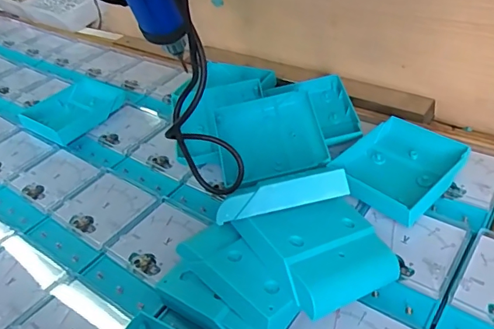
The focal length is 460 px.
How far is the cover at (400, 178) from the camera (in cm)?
48.6
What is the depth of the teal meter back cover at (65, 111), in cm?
67.3
